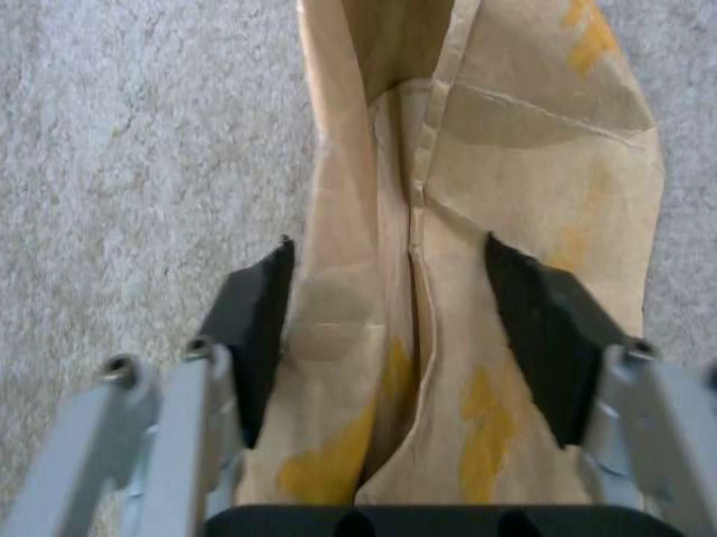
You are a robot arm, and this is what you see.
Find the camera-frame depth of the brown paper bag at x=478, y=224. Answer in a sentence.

Seen from the camera, the brown paper bag at x=478, y=224 lies at a depth of 127 mm.

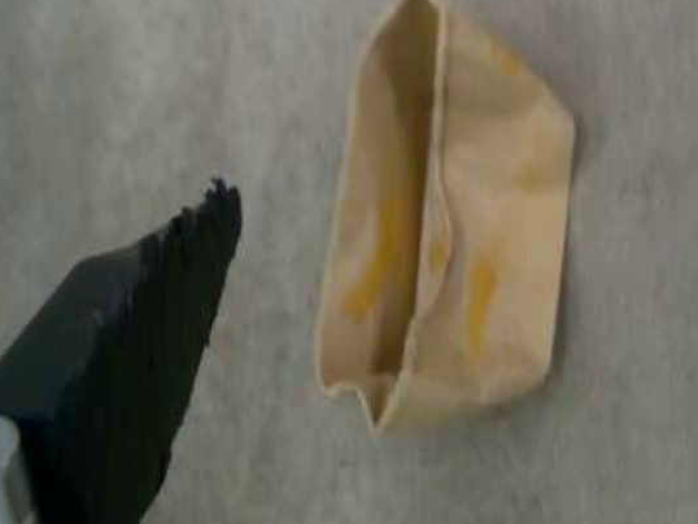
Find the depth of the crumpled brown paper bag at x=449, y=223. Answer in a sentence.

Seen from the camera, the crumpled brown paper bag at x=449, y=223 lies at a depth of 345 mm.

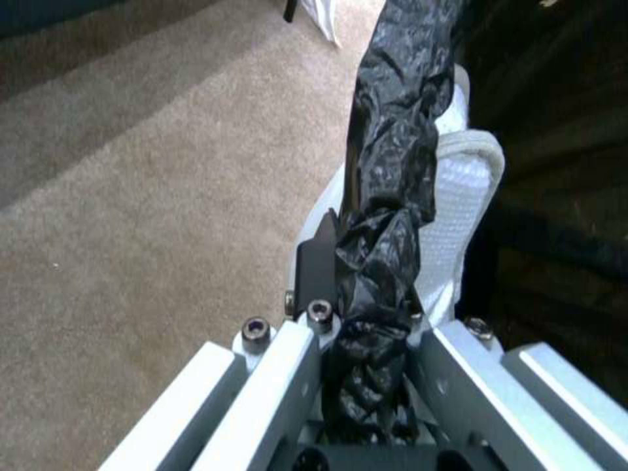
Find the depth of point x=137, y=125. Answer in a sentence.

Seen from the camera, point x=137, y=125 lies at a depth of 534 mm.

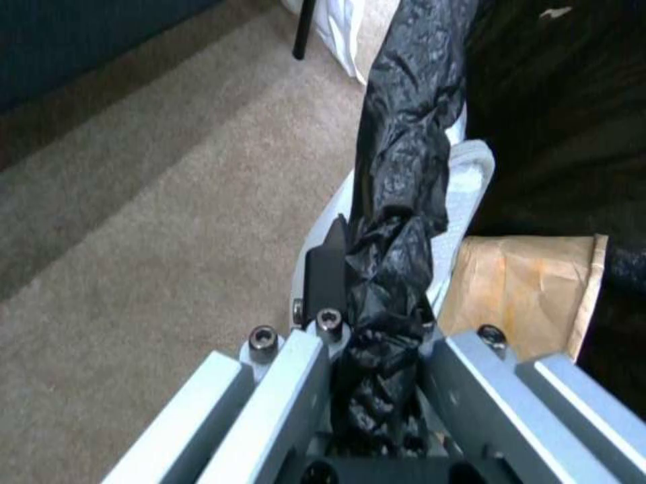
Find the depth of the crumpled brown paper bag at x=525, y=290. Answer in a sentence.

Seen from the camera, the crumpled brown paper bag at x=525, y=290 lies at a depth of 189 mm.

